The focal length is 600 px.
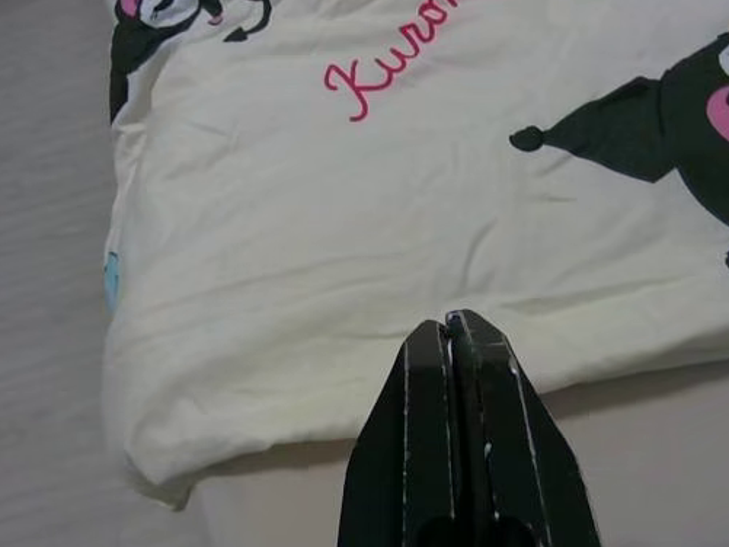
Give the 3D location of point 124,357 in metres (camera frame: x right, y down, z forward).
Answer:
(-0.140, 0.049, 0.361)

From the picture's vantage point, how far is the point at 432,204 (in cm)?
32.8

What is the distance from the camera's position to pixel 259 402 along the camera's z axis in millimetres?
311

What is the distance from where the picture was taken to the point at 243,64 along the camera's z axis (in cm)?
41.7

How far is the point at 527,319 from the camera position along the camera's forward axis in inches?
11.35

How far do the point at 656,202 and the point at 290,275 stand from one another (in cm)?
19.6

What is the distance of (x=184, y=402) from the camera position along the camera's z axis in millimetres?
326

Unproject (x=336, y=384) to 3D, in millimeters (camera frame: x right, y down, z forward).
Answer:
(-14, 56, 303)

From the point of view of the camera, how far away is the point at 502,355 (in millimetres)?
84

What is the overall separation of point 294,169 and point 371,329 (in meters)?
0.118

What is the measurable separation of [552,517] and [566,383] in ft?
0.730

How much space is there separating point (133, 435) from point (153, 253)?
0.359 feet

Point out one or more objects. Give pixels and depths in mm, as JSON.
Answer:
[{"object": "printed blanket", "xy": [416, 202], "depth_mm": 331}]

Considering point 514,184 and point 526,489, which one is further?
point 514,184

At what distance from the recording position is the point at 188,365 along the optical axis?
0.332 m

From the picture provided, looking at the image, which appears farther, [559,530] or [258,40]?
[258,40]

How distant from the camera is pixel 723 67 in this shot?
313 millimetres
